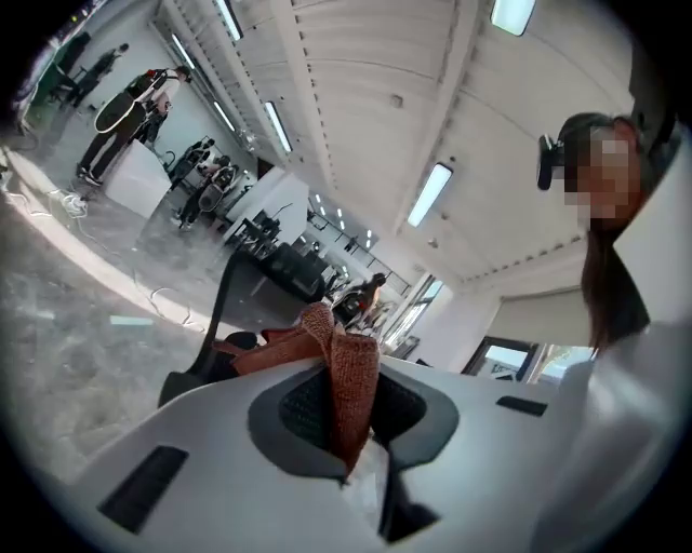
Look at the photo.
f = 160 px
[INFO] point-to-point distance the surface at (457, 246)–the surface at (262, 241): 4.17 metres
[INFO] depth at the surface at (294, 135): 2.94 metres
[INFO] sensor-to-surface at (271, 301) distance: 0.65 metres
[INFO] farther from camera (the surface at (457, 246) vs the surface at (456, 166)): the surface at (457, 246)
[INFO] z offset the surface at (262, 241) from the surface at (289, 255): 2.93 metres
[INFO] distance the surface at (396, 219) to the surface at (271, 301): 2.94 metres
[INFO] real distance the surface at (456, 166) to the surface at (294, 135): 3.45 metres
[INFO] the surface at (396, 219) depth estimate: 3.01 metres
